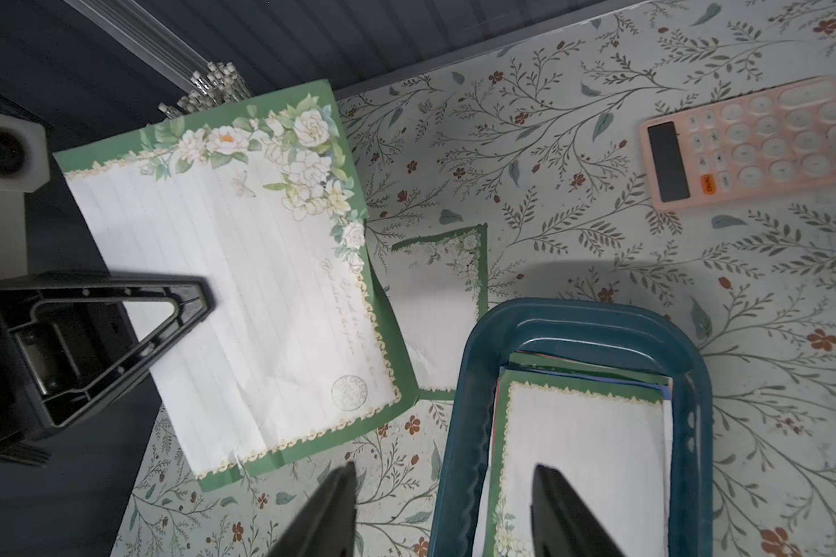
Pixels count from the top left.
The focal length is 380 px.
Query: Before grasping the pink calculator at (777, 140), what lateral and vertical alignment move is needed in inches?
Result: 10.0 inches to the right; 1.7 inches up
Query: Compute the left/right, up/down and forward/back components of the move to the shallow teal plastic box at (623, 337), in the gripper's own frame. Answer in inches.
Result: 5.2 inches to the right; 3.2 inches down; 7.0 inches forward
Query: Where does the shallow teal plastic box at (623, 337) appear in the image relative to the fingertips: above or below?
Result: above
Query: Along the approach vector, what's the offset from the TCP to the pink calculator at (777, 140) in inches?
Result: 9.7 inches
